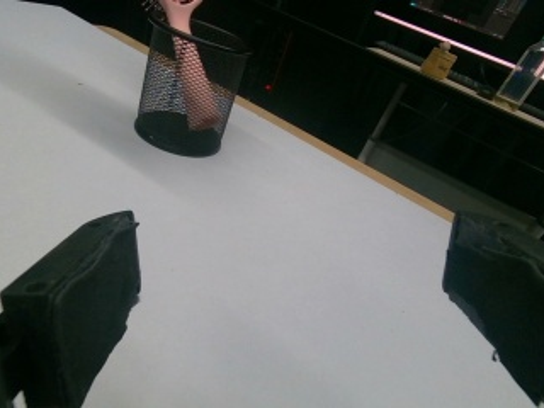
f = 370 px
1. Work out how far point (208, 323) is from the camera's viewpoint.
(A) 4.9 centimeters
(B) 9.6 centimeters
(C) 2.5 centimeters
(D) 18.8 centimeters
(D) 18.8 centimeters
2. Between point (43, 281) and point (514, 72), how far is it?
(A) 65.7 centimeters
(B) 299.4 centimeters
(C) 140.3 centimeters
(C) 140.3 centimeters
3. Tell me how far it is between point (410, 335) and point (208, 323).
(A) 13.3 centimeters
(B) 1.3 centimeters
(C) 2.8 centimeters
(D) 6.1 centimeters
(A) 13.3 centimeters
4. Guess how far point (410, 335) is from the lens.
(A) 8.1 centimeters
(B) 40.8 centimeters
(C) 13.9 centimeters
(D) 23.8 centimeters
(D) 23.8 centimeters
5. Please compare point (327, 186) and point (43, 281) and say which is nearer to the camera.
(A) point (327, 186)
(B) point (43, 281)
(B) point (43, 281)
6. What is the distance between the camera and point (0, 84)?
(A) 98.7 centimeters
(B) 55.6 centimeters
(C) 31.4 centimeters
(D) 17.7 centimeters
(C) 31.4 centimeters
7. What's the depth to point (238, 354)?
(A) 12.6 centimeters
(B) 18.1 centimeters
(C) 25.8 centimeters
(B) 18.1 centimeters
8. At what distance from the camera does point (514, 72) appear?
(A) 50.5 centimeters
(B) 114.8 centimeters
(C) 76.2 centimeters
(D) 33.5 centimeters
(B) 114.8 centimeters
